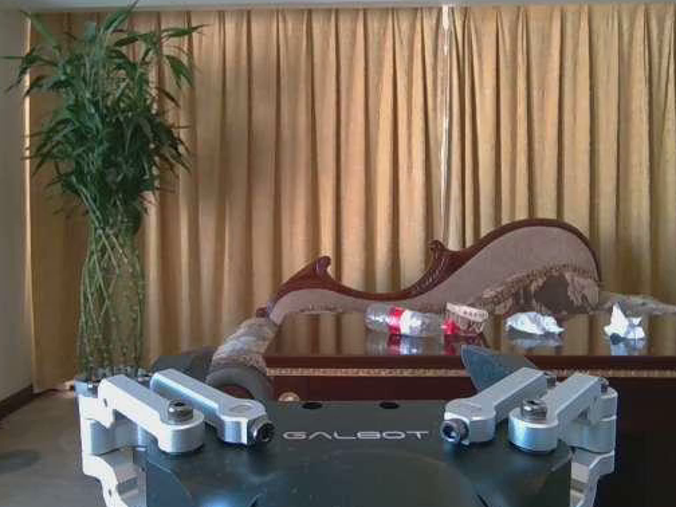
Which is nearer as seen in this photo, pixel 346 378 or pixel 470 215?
pixel 346 378

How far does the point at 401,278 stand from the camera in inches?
126.34

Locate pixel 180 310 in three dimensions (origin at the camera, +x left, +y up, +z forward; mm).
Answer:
(952, -344, 3157)

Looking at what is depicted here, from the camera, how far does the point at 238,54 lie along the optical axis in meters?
3.101

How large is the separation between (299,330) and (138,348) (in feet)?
5.218

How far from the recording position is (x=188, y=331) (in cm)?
316.3

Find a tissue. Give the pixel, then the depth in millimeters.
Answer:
(533, 325), 1216 millimeters

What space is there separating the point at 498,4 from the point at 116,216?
2.510 metres

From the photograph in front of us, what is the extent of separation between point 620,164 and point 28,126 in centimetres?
357.8

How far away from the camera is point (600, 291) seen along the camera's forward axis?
2.427m

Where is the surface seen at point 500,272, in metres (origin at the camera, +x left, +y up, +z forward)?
(-0.780, -0.092, 2.584)

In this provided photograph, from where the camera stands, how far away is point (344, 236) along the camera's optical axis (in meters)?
3.175

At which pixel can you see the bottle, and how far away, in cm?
(408,322), 118.4 cm

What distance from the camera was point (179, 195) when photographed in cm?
314.0

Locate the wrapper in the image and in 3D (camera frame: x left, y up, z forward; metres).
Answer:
(467,314), at (-0.287, -0.135, 1.198)

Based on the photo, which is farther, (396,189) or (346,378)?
(396,189)

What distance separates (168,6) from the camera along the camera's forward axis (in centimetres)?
293.2

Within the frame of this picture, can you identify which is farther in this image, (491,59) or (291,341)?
(491,59)

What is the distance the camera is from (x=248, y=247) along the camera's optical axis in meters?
3.183

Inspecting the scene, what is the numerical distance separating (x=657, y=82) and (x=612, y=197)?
0.744 metres
